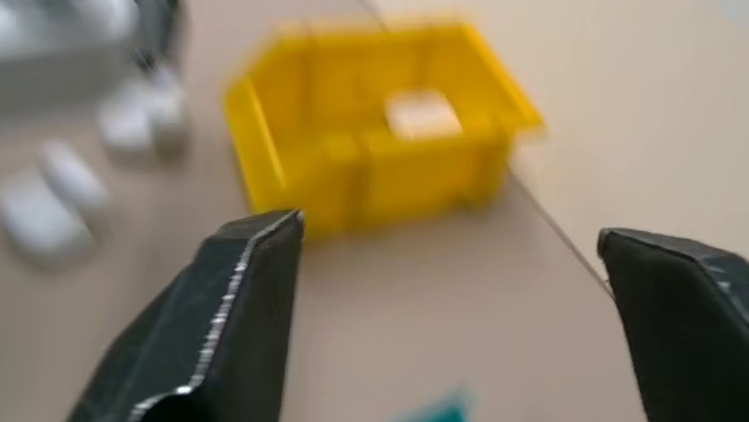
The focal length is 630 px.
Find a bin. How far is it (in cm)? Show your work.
Location: (331, 108)
Endpoints: (236, 148), (521, 90)
Span in pixels = sqrt((521 - 236)^2 + (148 - 90)^2) = 291 px
Physical span ≈ 18.1 cm
Distance = focal length * physical span / span in pixels = 630 * 18.1 / 291 = 39.2 cm
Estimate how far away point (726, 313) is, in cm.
6.6
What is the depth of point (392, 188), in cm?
36.3
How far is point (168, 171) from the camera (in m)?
0.391
